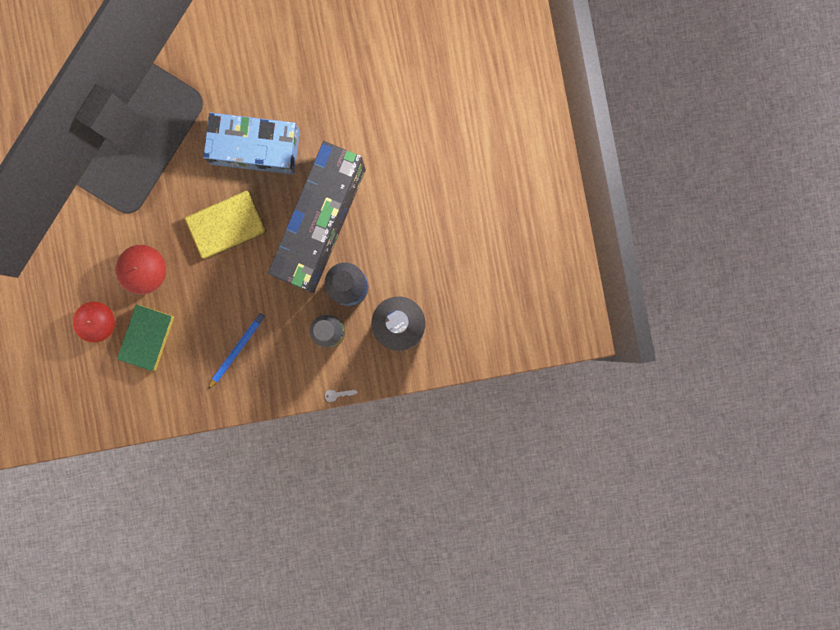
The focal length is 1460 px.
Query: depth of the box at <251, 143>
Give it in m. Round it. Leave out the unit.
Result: 2.2
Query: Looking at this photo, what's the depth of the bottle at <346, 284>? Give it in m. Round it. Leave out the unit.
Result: 2.1
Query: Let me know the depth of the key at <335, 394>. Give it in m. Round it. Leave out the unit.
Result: 2.2
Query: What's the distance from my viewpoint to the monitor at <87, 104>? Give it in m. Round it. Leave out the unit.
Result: 2.0
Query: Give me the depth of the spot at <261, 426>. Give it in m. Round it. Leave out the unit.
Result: 3.0
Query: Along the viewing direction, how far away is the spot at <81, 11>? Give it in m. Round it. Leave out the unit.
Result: 2.2
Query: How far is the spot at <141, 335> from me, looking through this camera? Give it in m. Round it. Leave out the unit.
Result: 2.2
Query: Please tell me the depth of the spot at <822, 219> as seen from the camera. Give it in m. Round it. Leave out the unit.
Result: 3.0
